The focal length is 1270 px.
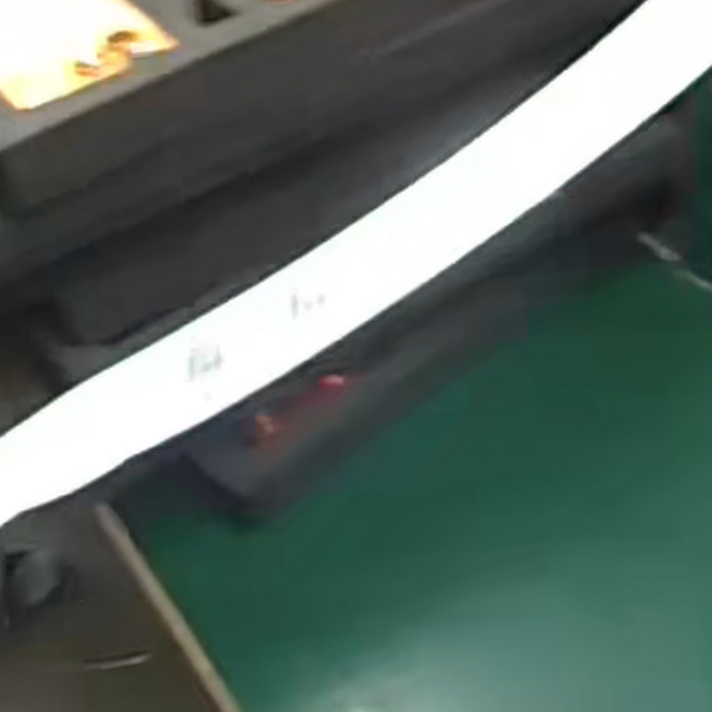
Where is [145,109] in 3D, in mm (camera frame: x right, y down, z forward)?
(-85, -99, 508)

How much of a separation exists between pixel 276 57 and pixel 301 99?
0.027m

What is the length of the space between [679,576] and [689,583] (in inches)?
0.40

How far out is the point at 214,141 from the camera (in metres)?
0.539

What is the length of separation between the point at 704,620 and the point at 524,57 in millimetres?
665

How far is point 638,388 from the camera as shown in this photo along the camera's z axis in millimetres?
1090

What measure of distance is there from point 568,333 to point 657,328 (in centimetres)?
7.7

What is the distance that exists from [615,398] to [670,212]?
0.395 m

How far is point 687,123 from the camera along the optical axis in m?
0.683

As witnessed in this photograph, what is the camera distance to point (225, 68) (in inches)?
20.68

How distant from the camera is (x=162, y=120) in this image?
0.516 m

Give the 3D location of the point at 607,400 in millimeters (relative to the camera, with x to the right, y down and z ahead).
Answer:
(219, 38, 1104)

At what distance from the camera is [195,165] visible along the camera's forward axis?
53.8 cm

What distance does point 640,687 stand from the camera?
1.131 m

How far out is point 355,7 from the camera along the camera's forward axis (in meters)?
0.542

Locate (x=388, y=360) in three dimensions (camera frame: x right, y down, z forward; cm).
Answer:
(1.8, 0.2, 68.0)

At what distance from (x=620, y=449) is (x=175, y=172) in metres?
0.674

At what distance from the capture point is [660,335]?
3.505 ft
